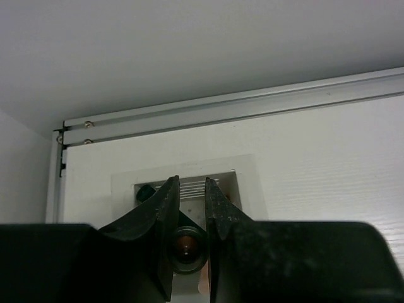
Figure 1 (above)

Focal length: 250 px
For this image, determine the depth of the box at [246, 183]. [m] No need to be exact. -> 0.17
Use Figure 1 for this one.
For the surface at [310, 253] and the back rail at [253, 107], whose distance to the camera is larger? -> back rail at [253, 107]
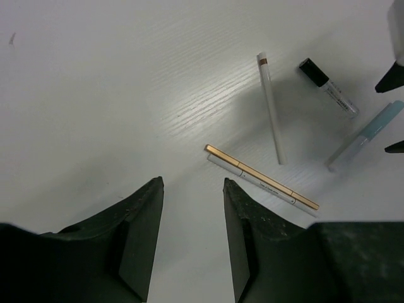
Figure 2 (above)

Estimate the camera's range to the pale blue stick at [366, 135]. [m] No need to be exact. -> 0.30
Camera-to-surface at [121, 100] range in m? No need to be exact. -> 0.25
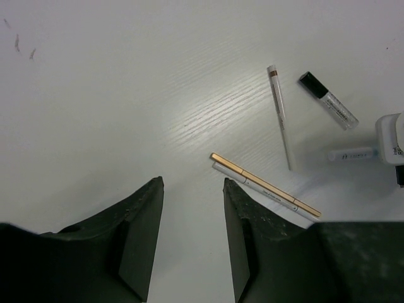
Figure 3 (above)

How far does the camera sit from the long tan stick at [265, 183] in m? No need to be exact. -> 0.29
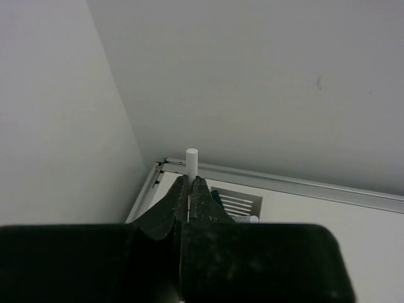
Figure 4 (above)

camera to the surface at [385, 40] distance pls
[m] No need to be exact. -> 0.33
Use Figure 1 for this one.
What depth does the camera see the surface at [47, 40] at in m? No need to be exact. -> 0.26
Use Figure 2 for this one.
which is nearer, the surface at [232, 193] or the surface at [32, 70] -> surface at [232, 193]
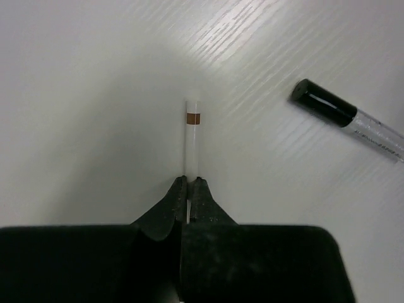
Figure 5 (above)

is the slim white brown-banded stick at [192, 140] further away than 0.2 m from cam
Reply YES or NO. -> NO
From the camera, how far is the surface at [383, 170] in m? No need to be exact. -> 0.16
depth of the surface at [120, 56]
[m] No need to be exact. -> 0.13
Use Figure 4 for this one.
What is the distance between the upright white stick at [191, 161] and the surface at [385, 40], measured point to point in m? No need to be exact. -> 0.35
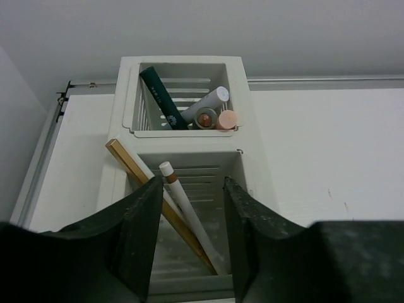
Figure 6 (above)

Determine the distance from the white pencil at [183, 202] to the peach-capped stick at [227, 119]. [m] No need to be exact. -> 0.06
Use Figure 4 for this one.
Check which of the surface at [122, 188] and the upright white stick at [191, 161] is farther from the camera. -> surface at [122, 188]
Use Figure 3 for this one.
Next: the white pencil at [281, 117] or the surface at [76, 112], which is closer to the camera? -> surface at [76, 112]
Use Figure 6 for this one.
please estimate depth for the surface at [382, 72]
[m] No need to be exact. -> 0.46
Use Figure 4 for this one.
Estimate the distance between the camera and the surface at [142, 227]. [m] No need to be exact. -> 0.07
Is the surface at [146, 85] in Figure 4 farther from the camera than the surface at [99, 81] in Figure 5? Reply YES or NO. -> YES
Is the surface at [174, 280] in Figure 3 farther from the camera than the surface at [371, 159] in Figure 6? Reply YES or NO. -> NO
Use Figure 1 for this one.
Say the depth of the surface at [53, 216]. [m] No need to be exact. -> 0.34
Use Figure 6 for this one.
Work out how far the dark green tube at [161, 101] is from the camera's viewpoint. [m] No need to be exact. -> 0.21
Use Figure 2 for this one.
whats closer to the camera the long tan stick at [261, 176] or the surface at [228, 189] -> surface at [228, 189]
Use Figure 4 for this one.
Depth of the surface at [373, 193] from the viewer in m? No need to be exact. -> 0.49
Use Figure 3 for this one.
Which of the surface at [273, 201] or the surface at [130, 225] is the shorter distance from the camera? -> surface at [130, 225]
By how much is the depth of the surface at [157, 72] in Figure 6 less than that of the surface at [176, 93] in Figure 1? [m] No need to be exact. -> 0.15
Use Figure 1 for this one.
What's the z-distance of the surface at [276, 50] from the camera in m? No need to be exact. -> 0.32
